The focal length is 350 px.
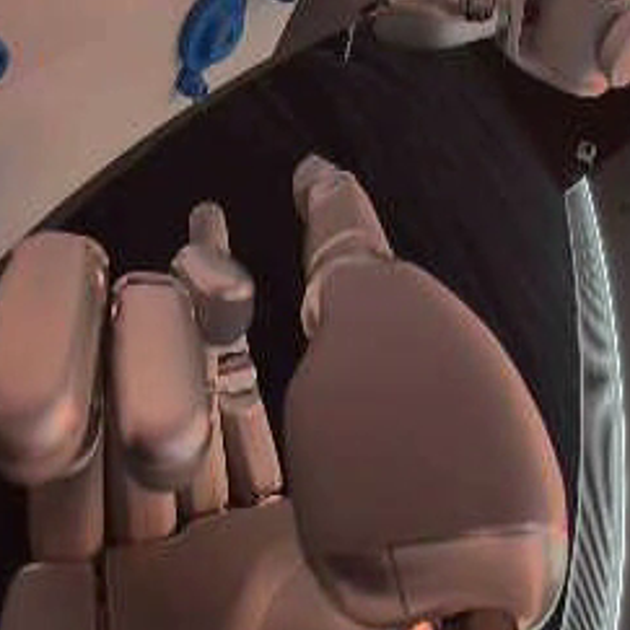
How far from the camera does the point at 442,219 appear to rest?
3.602 feet

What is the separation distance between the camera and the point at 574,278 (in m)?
1.786

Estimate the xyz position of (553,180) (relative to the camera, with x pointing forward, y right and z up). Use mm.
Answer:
(2209, 1808, 787)

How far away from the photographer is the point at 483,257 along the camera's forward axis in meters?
1.176

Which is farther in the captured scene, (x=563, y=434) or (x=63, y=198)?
(x=563, y=434)

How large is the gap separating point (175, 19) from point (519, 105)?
2770mm

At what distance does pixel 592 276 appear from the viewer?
1.753 meters

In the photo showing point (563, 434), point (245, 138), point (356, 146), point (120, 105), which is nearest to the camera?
point (120, 105)

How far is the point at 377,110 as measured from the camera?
110.7 cm

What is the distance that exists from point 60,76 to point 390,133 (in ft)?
3.660

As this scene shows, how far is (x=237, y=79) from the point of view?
331mm

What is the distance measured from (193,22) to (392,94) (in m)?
1.203

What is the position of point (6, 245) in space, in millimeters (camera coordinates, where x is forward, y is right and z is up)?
(163, -194, 34)

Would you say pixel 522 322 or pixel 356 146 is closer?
pixel 356 146

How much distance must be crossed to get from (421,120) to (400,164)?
1.063 feet

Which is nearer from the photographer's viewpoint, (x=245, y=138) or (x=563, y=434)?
(x=245, y=138)

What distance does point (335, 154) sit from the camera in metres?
0.910

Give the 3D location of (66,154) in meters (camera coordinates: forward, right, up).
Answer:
(0.169, -0.151, 0.079)

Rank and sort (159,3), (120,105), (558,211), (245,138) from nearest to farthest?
(159,3) → (120,105) → (245,138) → (558,211)

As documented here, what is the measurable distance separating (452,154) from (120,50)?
139.5cm

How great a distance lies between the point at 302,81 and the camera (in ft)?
3.109

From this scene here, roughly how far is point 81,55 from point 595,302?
2.309 m

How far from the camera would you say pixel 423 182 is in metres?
1.110
